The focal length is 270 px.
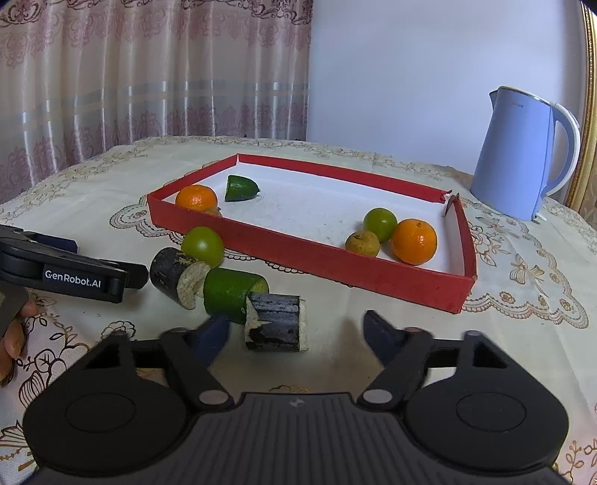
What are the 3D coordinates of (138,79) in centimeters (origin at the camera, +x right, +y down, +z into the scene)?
(-54.7, -58.6, 72.6)

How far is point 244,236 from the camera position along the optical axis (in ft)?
0.741

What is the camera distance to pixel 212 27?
0.756 metres

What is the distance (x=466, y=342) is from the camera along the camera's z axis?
0.252 feet

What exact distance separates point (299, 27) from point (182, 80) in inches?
25.91

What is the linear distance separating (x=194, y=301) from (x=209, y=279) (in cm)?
2.7

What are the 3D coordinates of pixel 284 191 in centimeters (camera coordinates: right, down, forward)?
(-1.4, -7.3, 35.7)

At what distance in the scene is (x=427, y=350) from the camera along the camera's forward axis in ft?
0.243

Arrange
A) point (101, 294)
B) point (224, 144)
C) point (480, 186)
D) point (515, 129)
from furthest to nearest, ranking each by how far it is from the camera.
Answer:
point (224, 144) → point (480, 186) → point (515, 129) → point (101, 294)

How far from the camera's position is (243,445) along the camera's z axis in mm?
42

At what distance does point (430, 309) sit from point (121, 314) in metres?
0.229

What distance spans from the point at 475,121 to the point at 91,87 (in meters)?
1.331

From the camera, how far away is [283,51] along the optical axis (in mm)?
1059

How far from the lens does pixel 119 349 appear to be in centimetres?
7.1

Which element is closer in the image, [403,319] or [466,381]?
[466,381]

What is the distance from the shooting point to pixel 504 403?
0.043 meters

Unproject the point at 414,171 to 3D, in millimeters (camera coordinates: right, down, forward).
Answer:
(246, -160, 528)

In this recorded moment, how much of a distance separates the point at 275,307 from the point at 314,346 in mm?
40

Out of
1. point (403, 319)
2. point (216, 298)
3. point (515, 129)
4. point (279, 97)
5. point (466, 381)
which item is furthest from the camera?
point (279, 97)

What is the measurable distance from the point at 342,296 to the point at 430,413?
157 mm

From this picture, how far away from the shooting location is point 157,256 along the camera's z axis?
18.1 centimetres

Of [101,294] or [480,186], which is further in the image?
[480,186]

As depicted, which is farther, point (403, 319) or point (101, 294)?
point (403, 319)
